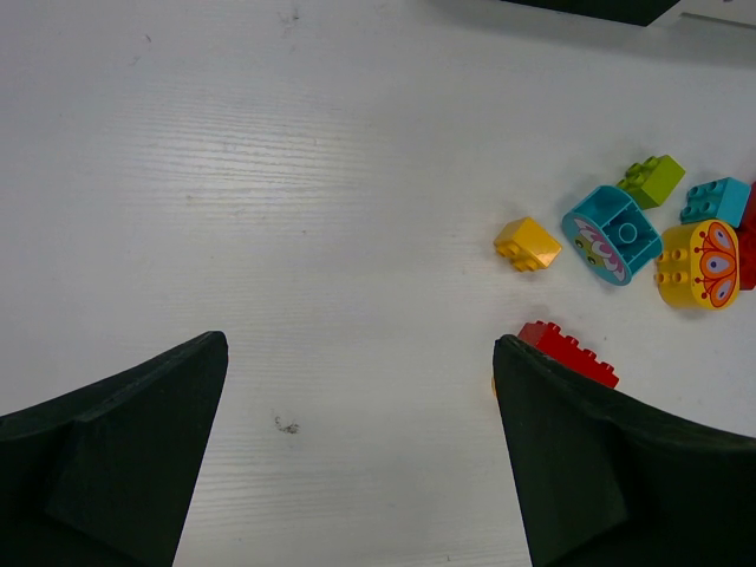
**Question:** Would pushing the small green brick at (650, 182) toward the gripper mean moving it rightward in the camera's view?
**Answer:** No

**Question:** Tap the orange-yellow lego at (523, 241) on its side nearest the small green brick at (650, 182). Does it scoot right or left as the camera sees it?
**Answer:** Left

